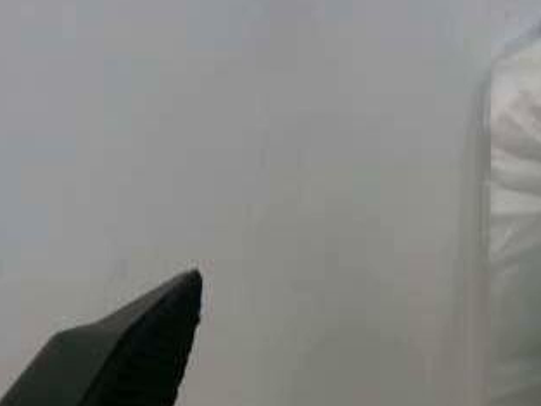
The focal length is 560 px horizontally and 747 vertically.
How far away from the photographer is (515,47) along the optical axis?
1.420 feet

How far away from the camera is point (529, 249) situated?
41.7 centimetres

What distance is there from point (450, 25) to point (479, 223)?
12.3 centimetres

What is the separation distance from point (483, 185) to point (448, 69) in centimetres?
7.6

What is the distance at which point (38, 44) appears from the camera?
0.476 m

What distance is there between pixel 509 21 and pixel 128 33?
0.297 meters

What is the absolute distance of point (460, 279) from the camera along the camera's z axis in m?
0.456

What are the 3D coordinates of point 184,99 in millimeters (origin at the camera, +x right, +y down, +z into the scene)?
(-64, -59, 468)

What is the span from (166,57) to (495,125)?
258mm

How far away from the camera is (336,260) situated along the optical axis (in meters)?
0.467

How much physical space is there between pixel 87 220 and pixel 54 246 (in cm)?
3.2

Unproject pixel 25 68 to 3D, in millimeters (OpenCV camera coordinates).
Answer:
(-181, -74, 478)

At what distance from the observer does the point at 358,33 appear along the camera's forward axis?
1.474 ft

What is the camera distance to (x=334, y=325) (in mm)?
472

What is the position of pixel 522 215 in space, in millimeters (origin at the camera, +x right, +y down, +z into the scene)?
(199, 6, 416)

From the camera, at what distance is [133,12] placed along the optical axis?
46.6 centimetres

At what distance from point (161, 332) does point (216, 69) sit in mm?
369

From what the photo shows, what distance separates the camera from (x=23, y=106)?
0.481 meters
